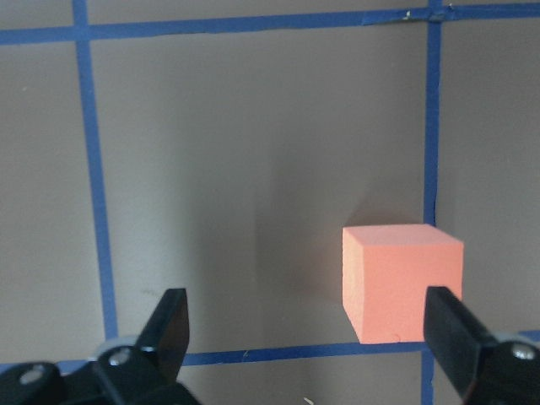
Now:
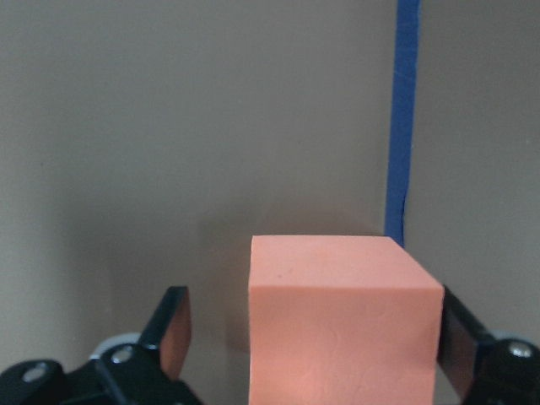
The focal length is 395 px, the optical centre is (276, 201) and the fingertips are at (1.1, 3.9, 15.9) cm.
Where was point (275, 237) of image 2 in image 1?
[358, 227]
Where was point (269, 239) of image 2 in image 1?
[354, 228]
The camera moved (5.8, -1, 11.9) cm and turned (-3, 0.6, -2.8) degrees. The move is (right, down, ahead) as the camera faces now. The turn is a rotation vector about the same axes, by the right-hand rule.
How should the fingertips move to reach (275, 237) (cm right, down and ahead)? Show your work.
Match in image 1: (358, 227)
Lens distortion: small
Without the rotation = (358, 227) rotated by (3, -0.6, 2.8) degrees = (353, 210)
Shift in x = 353 - 275 = 78 px
Pixels from centre = 353 - 276 = 77 px
Depth = (focal length * move right - pixels from centre * move ahead) / shift = (395 * 5.8 - 77 * 11.9) / 78 = (2291 - 916.3) / 78 = 1374.7 / 78 = 17.6 cm
Right of the camera = (x - centre x) * depth / focal length = (275 - 276) * 17.6 / 395 = 0.0 cm
Down from the camera = (y - centre y) * depth / focal length = (237 - 201) * 17.6 / 395 = 1.6 cm
From the fingertips = (right, down, depth) - fingertips = (0.0, 1.6, 17.6) - (1.1, 3.9, 15.9) = (-1.1, -2.3, 1.7) cm
Between the fingers? no
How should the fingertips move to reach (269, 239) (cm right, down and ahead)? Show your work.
Match in image 1: (354, 228)
Lens distortion: small
Without the rotation = (354, 228) rotated by (3, -0.6, 2.8) degrees = (349, 211)
Shift in x = 349 - 269 = 80 px
Pixels from centre = 349 - 276 = 73 px
Depth = (focal length * move right - pixels from centre * move ahead) / shift = (395 * 5.8 - 73 * 11.9) / 80 = (2291 - 868.7) / 80 = 1422.3 / 80 = 17.8 cm
Right of the camera = (x - centre x) * depth / focal length = (269 - 276) * 17.8 / 395 = -0.3 cm
Down from the camera = (y - centre y) * depth / focal length = (239 - 201) * 17.8 / 395 = 1.7 cm
From the fingertips = (right, down, depth) - fingertips = (-0.3, 1.7, 17.8) - (1.1, 3.9, 15.9) = (-1.4, -2.2, 1.9) cm
Between the fingers? no
